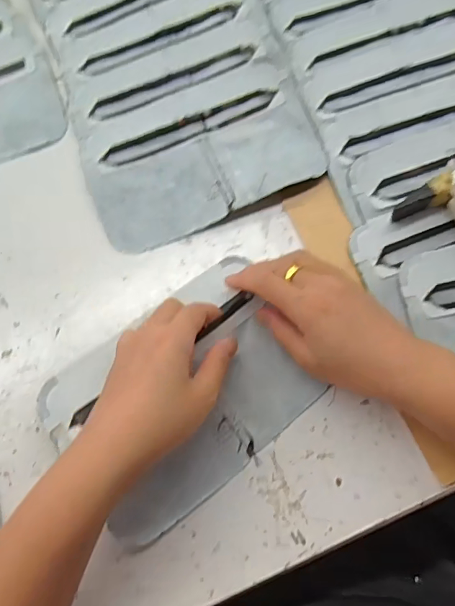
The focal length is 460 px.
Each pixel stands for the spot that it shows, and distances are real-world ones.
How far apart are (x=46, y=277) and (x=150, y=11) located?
0.918 ft

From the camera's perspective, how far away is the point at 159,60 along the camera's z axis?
42.5 cm

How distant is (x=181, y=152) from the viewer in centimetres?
39.7

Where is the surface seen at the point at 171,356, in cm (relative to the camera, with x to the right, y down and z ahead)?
(-3.4, 3.2, 27.4)

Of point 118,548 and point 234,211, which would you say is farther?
point 234,211

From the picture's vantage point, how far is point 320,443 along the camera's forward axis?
0.320 m

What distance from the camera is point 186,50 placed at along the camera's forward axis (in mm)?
426

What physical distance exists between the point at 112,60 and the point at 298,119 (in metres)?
0.187

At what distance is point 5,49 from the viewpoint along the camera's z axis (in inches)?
16.93

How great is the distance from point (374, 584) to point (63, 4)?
60.8 cm

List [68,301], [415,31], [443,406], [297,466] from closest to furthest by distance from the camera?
[443,406]
[297,466]
[68,301]
[415,31]

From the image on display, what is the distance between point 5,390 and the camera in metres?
0.343

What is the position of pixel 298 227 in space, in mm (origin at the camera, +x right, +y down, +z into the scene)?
(59, -63, 376)

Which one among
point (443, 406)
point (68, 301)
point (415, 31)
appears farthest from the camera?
point (415, 31)

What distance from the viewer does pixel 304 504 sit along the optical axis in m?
0.308

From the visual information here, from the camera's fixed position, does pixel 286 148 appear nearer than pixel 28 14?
Yes

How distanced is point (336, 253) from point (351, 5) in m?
0.258

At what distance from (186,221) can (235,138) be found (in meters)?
0.086

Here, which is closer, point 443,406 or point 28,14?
point 443,406

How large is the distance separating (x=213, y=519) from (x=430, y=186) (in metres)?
0.295

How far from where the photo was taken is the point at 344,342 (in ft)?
0.931

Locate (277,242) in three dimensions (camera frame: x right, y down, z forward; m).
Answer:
(0.041, -0.049, 0.374)

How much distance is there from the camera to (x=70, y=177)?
397 mm
